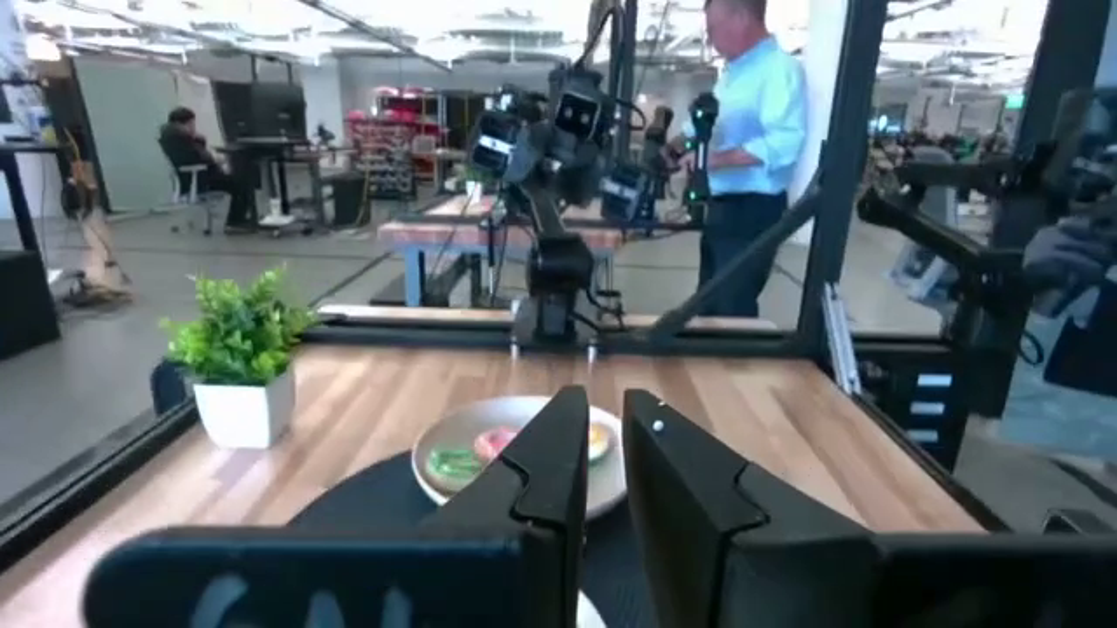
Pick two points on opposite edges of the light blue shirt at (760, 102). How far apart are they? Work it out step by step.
Physical span ≈ 45.1 cm
Edges: (755, 193), (764, 40)
Apparent span = sqrt((764 - 755)^2 + (193 - 40)^2) = 153 px
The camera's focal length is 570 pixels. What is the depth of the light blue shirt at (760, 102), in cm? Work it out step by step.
Depth = focal length * physical span / apparent span = 570 * 45.1 / 153 = 168.0 cm
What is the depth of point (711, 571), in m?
0.064
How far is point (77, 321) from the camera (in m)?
2.789
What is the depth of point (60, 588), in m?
0.371
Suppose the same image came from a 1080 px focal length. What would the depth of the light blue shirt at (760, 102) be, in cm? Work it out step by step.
Depth = focal length * physical span / apparent span = 1080 * 45.1 / 153 = 318.4 cm
